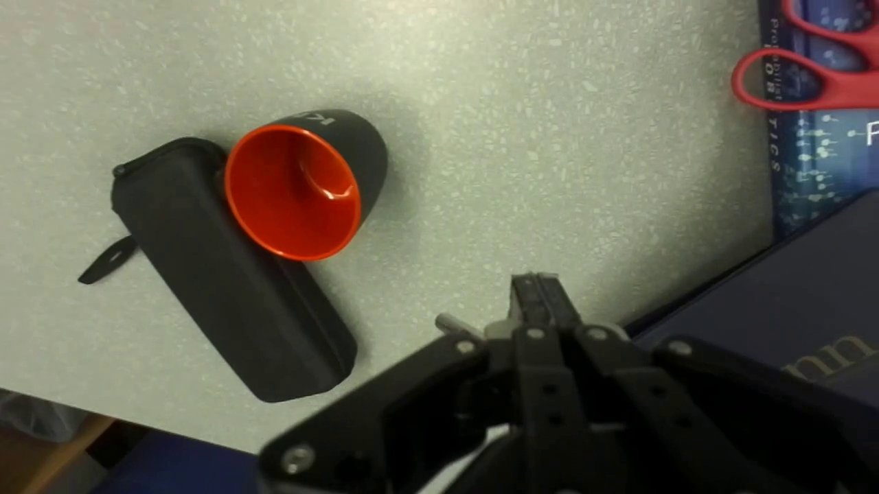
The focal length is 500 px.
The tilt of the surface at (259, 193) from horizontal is 84 degrees.
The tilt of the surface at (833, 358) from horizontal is 2 degrees.
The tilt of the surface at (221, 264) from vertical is 89 degrees.
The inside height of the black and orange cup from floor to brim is 8cm.
